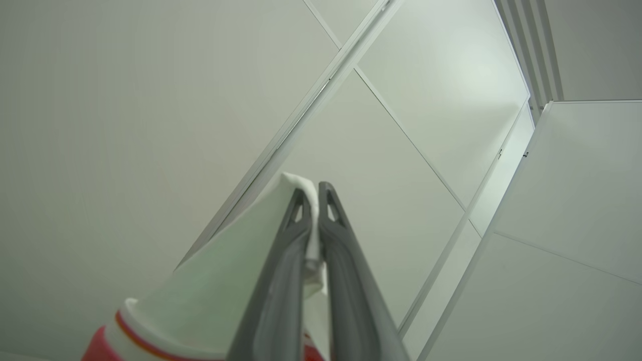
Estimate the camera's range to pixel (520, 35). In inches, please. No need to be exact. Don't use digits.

forty-five inches

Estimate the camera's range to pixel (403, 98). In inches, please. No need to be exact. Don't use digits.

thirty-six inches

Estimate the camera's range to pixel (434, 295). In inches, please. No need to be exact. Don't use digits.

forty-seven inches

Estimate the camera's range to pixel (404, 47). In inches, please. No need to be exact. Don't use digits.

thirty-five inches

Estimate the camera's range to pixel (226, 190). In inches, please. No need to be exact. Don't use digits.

twenty-seven inches

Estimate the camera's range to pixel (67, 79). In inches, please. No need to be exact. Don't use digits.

eighteen inches

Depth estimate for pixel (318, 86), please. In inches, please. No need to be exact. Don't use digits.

thirty inches

